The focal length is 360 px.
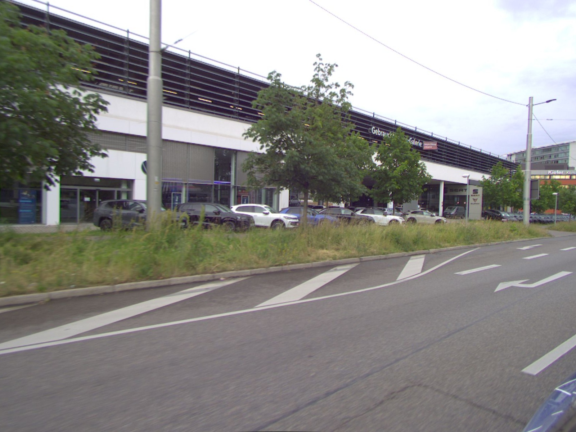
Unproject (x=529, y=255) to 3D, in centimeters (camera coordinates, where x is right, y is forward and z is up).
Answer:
(957, 1445, -151)

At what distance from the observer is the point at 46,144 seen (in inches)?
375

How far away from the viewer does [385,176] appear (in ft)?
114

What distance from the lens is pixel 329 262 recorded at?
36.1ft

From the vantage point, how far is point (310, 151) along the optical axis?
39.2 feet

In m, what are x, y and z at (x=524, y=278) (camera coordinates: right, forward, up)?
(5.81, 8.93, -1.47)

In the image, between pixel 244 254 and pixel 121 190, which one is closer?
pixel 244 254

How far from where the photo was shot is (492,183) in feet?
182

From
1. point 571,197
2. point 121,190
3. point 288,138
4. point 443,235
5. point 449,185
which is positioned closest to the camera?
point 288,138

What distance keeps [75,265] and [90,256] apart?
0.42 metres

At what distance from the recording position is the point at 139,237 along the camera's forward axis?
897 cm

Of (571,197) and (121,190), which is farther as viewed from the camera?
(571,197)

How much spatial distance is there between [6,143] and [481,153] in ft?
254

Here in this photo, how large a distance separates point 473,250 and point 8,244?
17.2 meters

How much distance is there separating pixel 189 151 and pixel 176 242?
19.3 m

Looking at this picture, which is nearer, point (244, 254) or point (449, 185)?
point (244, 254)

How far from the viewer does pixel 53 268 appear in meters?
6.89

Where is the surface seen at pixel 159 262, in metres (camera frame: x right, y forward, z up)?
(-2.86, 7.89, -1.00)

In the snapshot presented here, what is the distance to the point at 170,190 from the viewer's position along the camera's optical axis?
31.8 metres

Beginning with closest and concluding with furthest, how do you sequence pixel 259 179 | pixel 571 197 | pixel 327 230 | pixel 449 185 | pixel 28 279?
pixel 28 279
pixel 327 230
pixel 259 179
pixel 571 197
pixel 449 185

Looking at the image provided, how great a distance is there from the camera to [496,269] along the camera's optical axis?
34.6 feet

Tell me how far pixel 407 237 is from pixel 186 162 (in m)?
18.5

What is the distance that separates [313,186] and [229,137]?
17.3 metres
